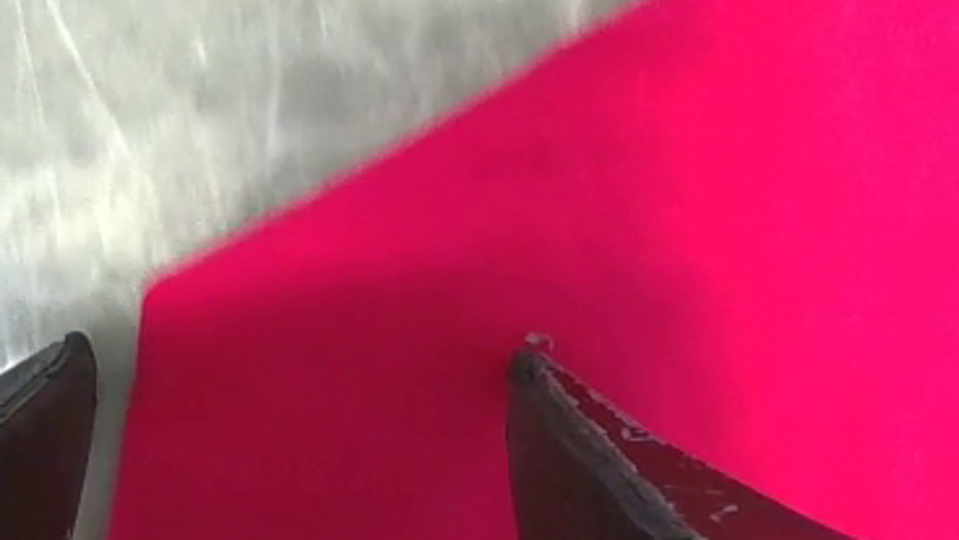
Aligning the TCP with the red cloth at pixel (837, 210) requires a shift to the right.
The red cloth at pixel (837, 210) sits 0.162 metres from the camera.
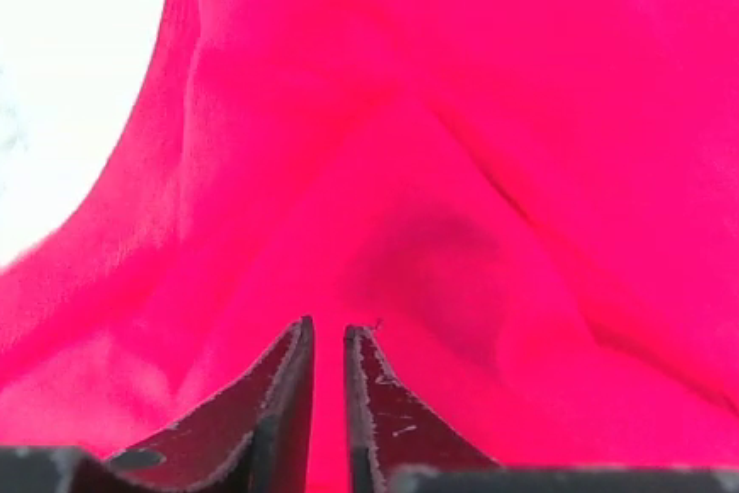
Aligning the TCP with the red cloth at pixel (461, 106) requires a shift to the right.
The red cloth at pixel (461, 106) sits 0.171 metres from the camera.
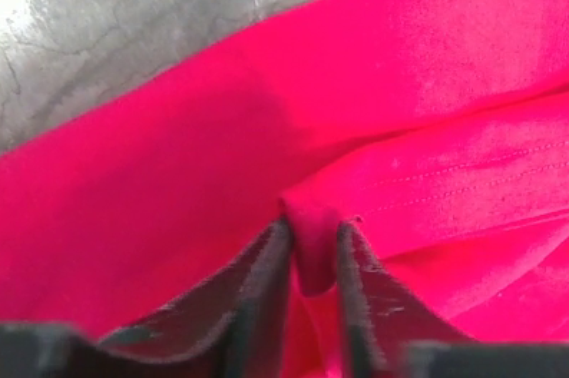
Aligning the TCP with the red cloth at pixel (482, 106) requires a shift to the right.
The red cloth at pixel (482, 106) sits 0.180 metres from the camera.
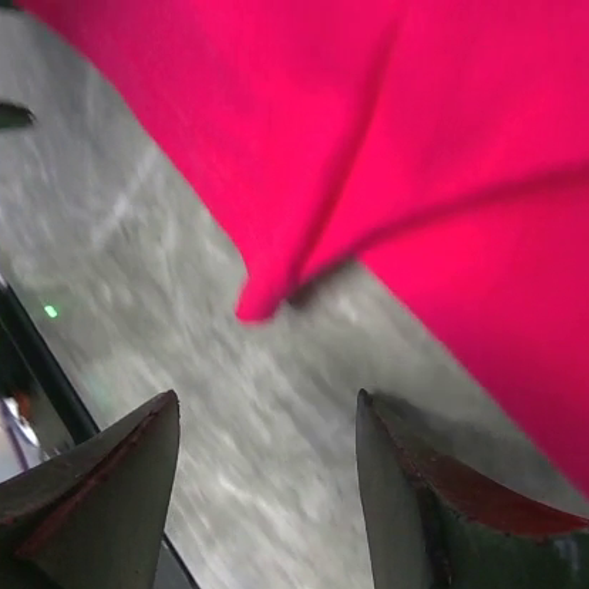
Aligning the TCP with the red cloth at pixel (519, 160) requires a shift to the right.
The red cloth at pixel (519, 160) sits 0.089 metres from the camera.
